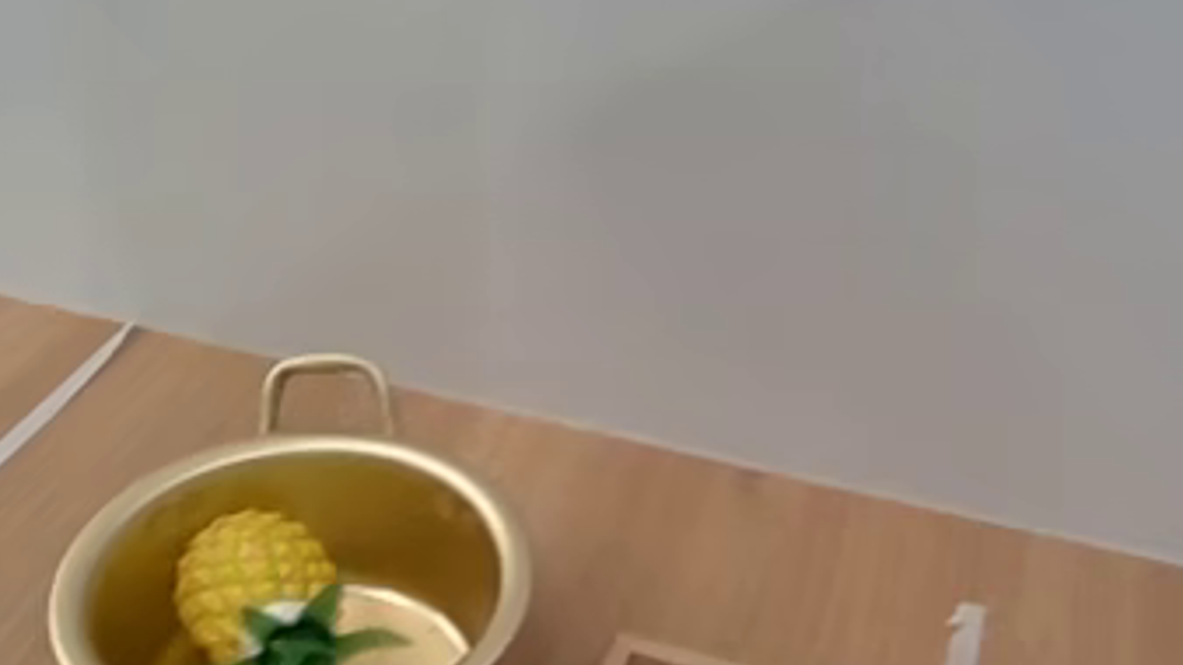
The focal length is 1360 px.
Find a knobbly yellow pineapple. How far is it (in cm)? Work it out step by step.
Position in the image: (253, 558)
Endpoints: (184, 623), (303, 526)
Span in pixels = sqrt((303 - 184)^2 + (623 - 526)^2) = 154 px
Actual span: about 5.7 cm
Depth = focal length * actual span / span in pixels = 1360 * 5.7 / 154 = 50.3 cm
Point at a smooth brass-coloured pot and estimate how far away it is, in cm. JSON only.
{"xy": [418, 533], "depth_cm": 53.8}
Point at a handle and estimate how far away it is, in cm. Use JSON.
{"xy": [302, 365], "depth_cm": 65.7}
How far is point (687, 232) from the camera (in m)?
0.568
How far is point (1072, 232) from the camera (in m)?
0.520
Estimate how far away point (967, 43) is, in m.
0.493
